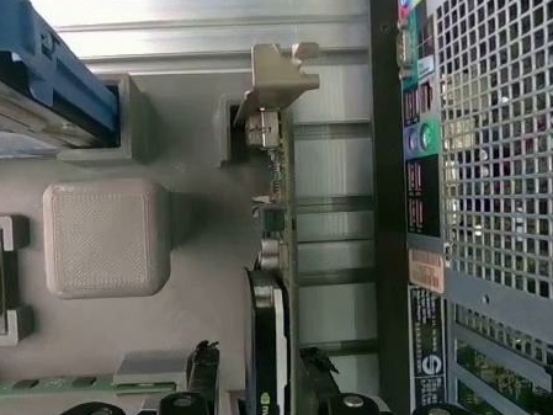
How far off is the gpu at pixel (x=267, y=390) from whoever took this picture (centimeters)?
About 18.1 cm.
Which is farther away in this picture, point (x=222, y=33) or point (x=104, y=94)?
Point (x=222, y=33).
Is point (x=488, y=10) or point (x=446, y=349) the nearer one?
Point (x=488, y=10).
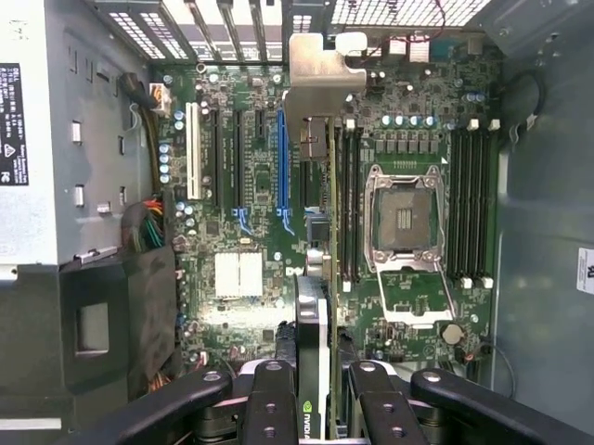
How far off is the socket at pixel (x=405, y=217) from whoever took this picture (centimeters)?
About 35.0 cm.
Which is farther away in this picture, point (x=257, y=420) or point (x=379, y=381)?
Point (x=379, y=381).
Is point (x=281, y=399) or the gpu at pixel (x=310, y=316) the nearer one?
Point (x=281, y=399).
